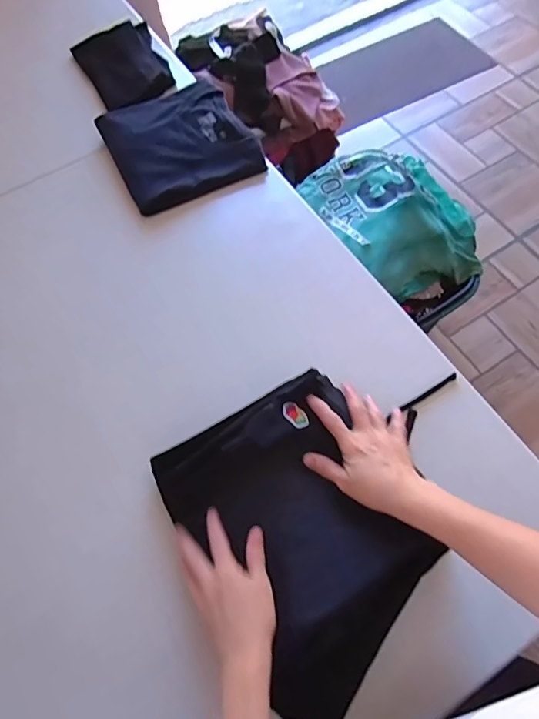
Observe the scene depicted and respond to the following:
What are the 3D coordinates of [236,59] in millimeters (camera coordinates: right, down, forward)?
(-82, -730, 1109)

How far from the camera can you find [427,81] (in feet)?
6.369

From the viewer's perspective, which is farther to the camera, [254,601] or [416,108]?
[416,108]

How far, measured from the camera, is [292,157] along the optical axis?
4.047ft

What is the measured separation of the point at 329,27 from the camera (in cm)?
222.0

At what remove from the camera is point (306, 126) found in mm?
1189

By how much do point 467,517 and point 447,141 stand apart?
173.8cm

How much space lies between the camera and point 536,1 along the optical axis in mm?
2023

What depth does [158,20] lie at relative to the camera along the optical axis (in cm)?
149.6

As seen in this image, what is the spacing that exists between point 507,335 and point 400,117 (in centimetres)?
101.0

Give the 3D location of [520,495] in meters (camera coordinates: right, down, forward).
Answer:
(0.286, 0.155, 0.519)

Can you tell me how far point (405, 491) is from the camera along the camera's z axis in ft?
1.420

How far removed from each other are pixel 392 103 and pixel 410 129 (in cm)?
27.2

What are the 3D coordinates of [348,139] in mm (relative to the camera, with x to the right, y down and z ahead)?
(327, -909, 1885)

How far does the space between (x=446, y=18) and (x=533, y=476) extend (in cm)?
224.5

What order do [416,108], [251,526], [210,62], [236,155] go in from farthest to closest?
[416,108] > [210,62] > [236,155] > [251,526]

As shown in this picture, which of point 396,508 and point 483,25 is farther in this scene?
point 483,25

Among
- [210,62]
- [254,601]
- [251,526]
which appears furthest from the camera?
[210,62]

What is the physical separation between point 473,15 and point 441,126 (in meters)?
0.636

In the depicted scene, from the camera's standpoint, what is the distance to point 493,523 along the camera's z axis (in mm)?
390

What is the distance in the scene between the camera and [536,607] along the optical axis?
36.3cm

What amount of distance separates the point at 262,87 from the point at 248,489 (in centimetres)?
104.6
